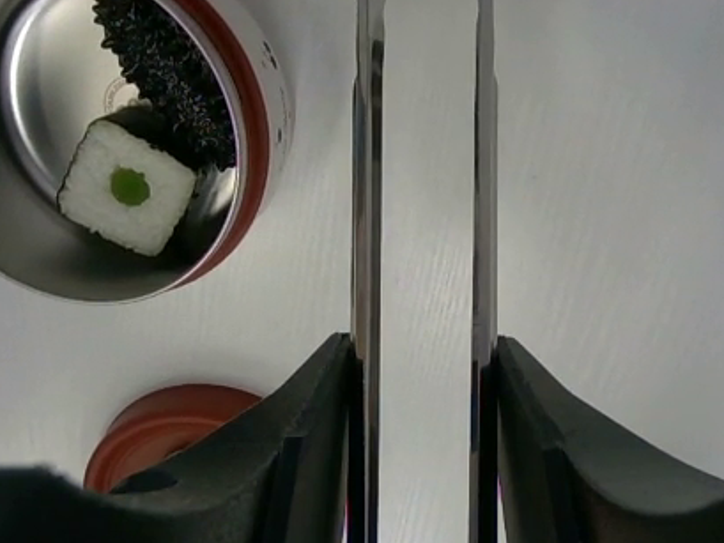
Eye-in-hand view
true distance pixel (585,506) to pixel (533,257) - 21.3 cm
farthest of pixel (27,262) and pixel (326,519) - pixel (27,262)
direct distance pixel (27,262)–pixel (326,519) - 18.3 cm
range to pixel (110,13) - 22.8 cm
